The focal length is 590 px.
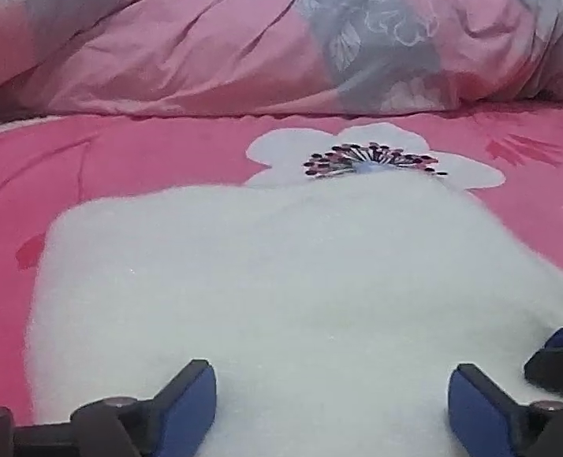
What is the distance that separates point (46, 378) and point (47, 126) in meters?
0.469

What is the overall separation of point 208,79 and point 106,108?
0.120 m

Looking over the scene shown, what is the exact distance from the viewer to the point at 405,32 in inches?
26.08

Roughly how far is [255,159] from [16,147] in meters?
0.236

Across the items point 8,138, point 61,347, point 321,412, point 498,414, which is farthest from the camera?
point 8,138

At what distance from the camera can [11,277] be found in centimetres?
32.8

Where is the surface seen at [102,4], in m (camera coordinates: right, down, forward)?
(-0.217, -0.266, 0.641)

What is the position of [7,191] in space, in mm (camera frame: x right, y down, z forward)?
(-226, -31, 445)

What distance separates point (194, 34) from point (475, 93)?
36.6 cm

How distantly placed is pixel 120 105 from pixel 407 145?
1.045 ft

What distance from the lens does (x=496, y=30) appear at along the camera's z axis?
2.342 ft

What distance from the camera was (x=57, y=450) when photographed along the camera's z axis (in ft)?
0.291

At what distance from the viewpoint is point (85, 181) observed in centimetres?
46.7

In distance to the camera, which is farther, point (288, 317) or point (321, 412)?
point (288, 317)

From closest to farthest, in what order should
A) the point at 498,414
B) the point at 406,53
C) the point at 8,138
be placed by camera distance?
the point at 498,414, the point at 8,138, the point at 406,53

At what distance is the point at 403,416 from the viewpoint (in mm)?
149

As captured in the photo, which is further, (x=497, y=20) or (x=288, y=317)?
(x=497, y=20)

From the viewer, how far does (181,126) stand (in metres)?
0.596

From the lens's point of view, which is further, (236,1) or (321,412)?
(236,1)

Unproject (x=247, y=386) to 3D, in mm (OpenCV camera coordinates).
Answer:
(-10, 44, 159)

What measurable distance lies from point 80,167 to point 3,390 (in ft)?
0.955

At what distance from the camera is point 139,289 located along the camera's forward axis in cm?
20.2

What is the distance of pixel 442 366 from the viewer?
0.168 meters
